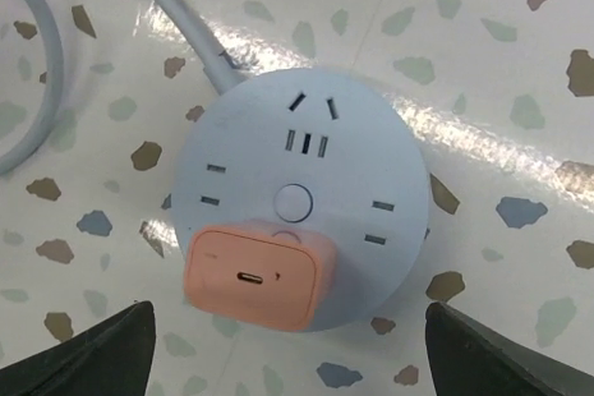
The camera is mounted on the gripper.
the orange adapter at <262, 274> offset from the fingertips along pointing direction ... 10 millimetres
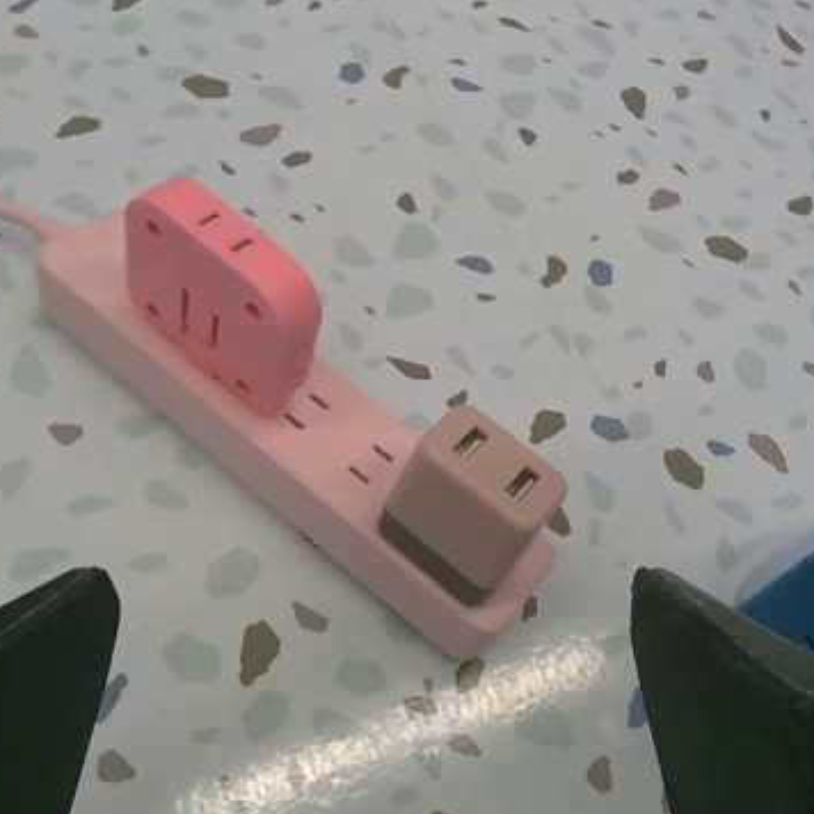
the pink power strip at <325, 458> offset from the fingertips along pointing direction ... 103 millimetres
